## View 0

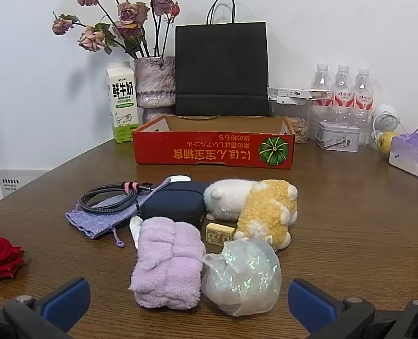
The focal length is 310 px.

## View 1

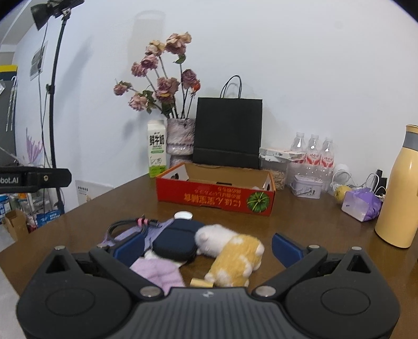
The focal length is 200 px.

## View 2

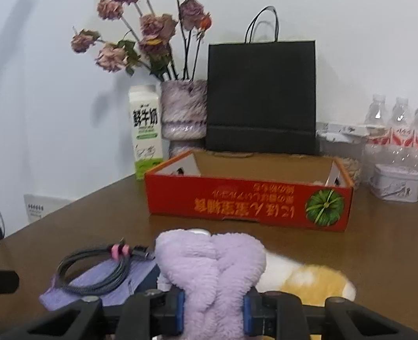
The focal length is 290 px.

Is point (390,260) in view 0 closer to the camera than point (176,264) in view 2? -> No.
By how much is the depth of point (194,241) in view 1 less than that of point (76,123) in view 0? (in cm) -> 74.3 cm.
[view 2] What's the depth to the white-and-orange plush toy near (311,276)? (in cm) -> ~20.0 cm.
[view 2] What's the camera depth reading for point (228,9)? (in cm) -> ~70.8 cm.
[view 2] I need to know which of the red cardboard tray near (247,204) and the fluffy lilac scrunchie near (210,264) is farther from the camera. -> The red cardboard tray.
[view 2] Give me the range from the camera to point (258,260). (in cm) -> ~11.5 cm.
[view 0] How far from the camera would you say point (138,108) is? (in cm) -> ~87.3 cm.
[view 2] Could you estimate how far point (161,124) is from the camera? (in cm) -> ~71.3 cm.
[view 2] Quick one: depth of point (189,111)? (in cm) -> ~68.5 cm.
